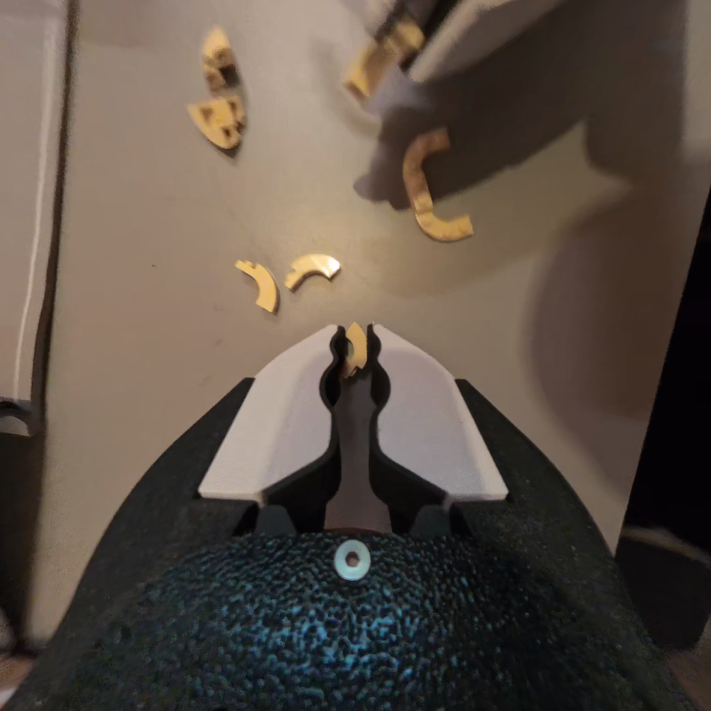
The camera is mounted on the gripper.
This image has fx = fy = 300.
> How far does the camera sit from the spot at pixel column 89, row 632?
About 4.5 centimeters from the camera.
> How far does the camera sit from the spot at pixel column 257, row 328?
About 14.8 centimeters from the camera.
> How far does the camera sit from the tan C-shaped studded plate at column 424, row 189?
About 13.8 centimeters from the camera.
